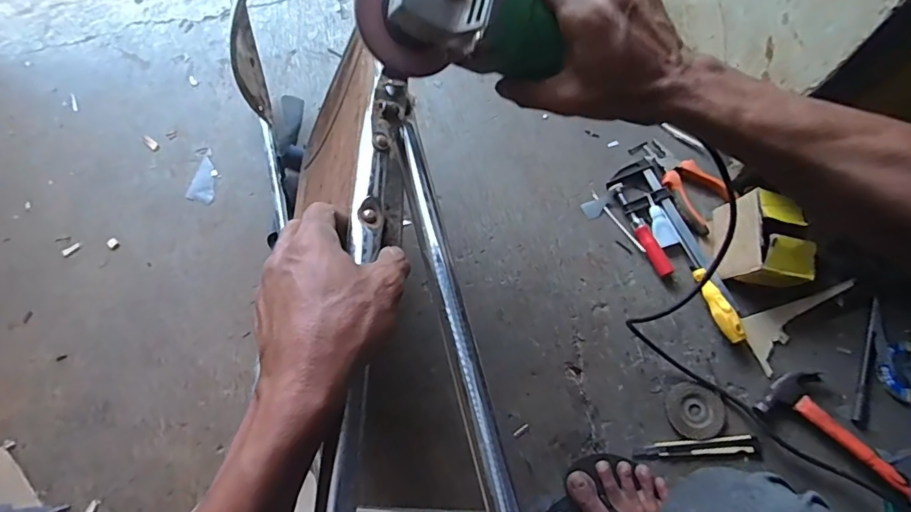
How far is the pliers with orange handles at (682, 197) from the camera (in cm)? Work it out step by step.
Edges: (652, 139), (710, 230)
Actual size across the line of sight ≈ 16.6 cm
Apparent size = √((710 − 652)² + (230 − 139)²) = 108 px
Focal length ≈ 480 px
Distance = focal length × actual size / apparent size = 480 × 16.6 / 108 = 73.8 cm
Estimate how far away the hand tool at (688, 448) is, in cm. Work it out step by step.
Edges: (634, 450), (758, 445)
Actual size across the line of sight ≈ 16.4 cm
Apparent size = √((758 − 634)² + (450 − 445)²) = 124 px
Distance = focal length × actual size / apparent size = 480 × 16.4 / 124 = 63.5 cm
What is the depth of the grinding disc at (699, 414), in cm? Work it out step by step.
Edges: (665, 410), (725, 410)
Actual size across the line of sight ≈ 8.2 cm
Apparent size = 725 − 665 = 60 px
Distance = focal length × actual size / apparent size = 480 × 8.2 / 60 = 65.6 cm
